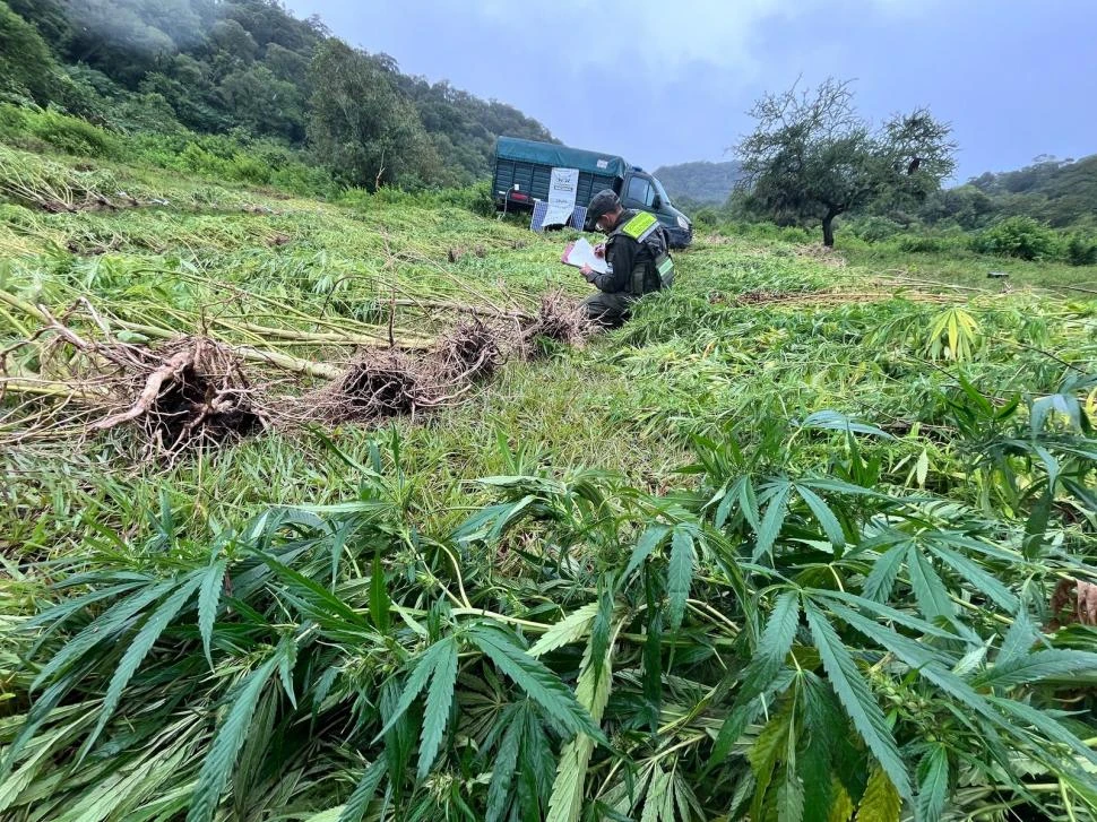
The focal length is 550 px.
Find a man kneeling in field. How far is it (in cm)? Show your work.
Position in the image: (624, 259)
Edge pixels: (615, 193), (619, 325)
Apparent span = √((619 − 615)² + (325 − 193)²) = 132 px
True span ≈ 113.5 cm
Distance from the camera = focal length × true span ÷ apparent span = 550 × 113.5 ÷ 132 = 472.9 cm
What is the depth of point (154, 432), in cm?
266.4
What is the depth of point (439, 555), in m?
2.145
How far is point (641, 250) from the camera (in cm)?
467.0
